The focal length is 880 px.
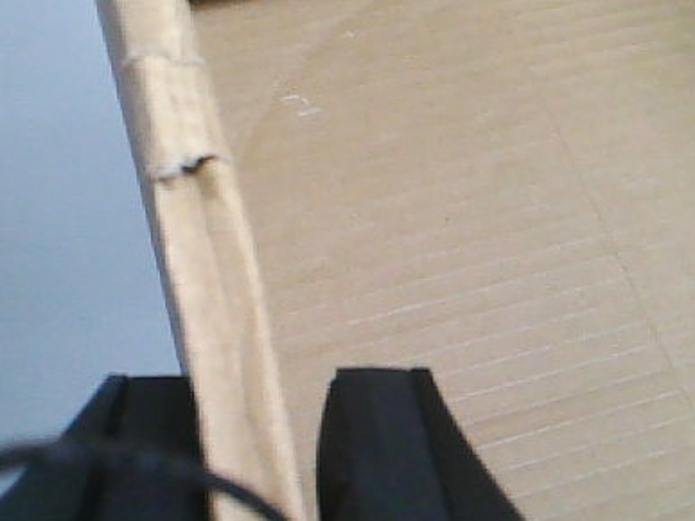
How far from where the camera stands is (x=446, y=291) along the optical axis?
0.310 meters

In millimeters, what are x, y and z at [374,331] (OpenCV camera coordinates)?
(9, 23, 299)

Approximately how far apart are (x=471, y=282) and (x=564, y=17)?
0.121 meters

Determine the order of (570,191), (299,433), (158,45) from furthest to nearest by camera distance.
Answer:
(570,191) → (299,433) → (158,45)

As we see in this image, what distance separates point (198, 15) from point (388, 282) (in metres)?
0.127

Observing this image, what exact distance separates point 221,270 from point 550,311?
235 millimetres

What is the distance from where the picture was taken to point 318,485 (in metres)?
0.103

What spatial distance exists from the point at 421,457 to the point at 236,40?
0.871ft

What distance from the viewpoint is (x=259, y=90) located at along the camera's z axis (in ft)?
1.062

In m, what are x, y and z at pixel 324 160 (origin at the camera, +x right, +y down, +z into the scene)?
(-0.008, -0.036, 0.319)

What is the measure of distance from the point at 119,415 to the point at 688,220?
0.924ft

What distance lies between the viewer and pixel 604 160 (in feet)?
1.117

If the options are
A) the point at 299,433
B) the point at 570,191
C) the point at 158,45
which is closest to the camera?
the point at 158,45

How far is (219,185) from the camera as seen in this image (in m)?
0.098

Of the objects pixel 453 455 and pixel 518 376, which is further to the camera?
pixel 518 376

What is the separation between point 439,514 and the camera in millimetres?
83

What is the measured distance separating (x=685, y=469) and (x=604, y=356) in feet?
0.134

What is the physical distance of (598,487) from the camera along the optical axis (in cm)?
29.8

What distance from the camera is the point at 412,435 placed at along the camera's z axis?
0.094 meters

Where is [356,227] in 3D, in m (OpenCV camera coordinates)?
(0.003, -0.012, 0.312)

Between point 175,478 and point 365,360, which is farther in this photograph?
point 365,360

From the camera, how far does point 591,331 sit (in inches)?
12.39

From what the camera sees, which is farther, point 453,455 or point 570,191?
point 570,191
